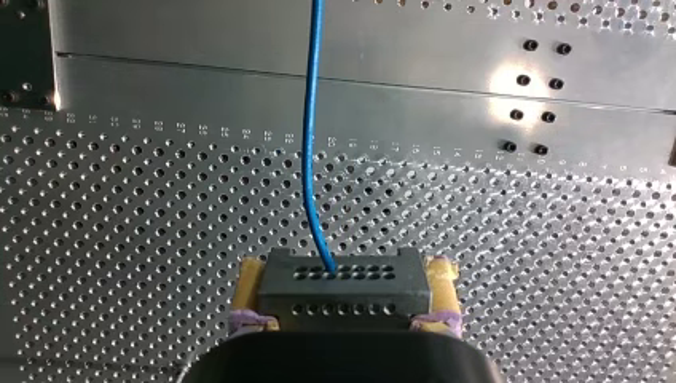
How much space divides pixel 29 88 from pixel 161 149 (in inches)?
4.87

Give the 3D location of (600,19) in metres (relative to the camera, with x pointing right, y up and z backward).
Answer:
(0.229, 0.163, -0.424)

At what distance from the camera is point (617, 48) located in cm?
43.2

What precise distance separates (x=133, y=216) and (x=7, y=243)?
13.2 centimetres

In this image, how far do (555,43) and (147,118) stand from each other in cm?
37.6

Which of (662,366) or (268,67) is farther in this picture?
(662,366)

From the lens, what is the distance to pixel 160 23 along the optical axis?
1.381 feet

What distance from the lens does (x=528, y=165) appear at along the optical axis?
18.28 inches

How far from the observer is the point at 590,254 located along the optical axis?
494 mm

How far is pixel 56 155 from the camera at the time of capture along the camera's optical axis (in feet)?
1.493

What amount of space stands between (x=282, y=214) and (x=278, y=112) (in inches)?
3.95

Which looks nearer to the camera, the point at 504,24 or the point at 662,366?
the point at 504,24

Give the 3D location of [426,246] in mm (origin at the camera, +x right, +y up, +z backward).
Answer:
(88, -42, -490)

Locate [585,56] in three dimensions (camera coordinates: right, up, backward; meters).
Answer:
(0.221, 0.133, -0.434)

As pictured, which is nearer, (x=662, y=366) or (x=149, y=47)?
(x=149, y=47)

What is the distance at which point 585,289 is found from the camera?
50.6 cm

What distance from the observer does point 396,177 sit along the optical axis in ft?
1.530

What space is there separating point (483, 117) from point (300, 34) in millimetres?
184

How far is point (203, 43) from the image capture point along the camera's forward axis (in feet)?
1.399

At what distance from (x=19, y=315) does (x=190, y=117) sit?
286mm

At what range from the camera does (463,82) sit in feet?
1.441
